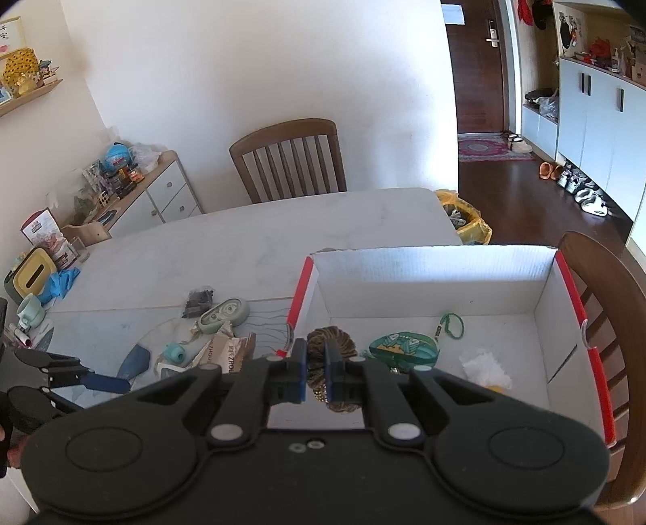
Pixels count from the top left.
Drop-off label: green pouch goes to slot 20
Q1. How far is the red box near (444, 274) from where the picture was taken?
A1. 30.0 cm

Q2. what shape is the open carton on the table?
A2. Rectangular

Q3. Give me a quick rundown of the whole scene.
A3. A black gripper is over a white marble-look table, with a brown bunched item at its jaws and an open white box with red edges behind it. The table also holds assorted small items on the left, and wooden chairs stand around it. In the background there's a dark door, white cabinets and shoes on the floor.

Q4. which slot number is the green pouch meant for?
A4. Slot 20

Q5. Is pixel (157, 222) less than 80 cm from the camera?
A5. nope

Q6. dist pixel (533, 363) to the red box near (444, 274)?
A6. 15.0 cm

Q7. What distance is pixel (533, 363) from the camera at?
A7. 26.2 cm

